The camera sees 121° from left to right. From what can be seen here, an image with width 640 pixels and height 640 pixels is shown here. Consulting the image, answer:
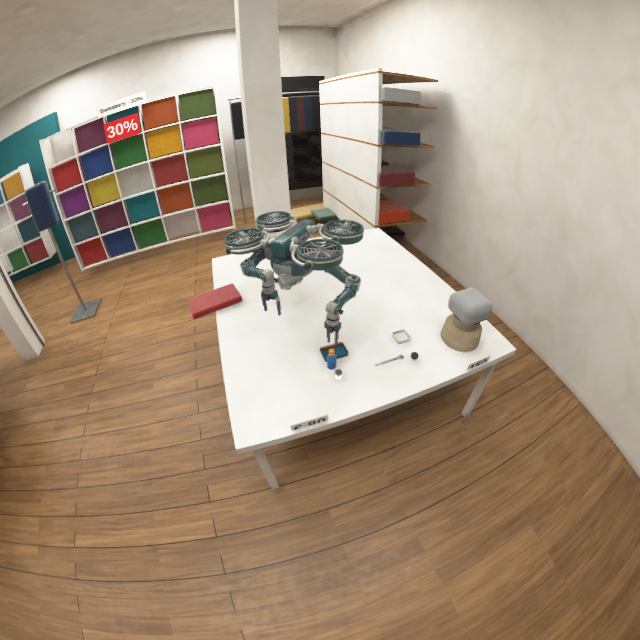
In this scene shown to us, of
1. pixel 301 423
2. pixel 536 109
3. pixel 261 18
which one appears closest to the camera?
pixel 301 423

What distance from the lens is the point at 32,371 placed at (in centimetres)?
257.2

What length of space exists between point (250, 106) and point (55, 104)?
529.3 cm

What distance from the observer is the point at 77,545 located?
126.8 centimetres

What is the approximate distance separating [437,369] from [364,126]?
2912mm

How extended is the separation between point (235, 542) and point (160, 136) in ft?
16.342

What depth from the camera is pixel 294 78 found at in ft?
14.468

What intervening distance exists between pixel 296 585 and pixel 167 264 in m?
4.511

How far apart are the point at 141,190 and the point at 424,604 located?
600.6 centimetres

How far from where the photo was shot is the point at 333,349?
1560mm

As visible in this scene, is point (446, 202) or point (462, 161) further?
point (446, 202)

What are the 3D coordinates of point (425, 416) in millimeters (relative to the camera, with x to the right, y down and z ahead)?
(826, 756, 2204)

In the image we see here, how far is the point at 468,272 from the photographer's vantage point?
134.72 inches

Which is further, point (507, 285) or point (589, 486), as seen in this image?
point (507, 285)

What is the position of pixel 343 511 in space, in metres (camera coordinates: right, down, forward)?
(0.150, 1.224, 1.676)

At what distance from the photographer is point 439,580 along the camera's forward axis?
124.5 cm

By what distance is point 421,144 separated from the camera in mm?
3124

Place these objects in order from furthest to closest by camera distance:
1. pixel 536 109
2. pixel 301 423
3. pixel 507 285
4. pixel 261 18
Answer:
pixel 507 285
pixel 536 109
pixel 261 18
pixel 301 423

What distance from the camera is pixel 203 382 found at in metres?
2.542

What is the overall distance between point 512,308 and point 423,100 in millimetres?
2852

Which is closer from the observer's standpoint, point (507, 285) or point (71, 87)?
point (507, 285)

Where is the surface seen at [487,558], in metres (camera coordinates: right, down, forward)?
(1.055, 1.503, 1.291)

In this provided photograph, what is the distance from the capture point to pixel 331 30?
13.760ft
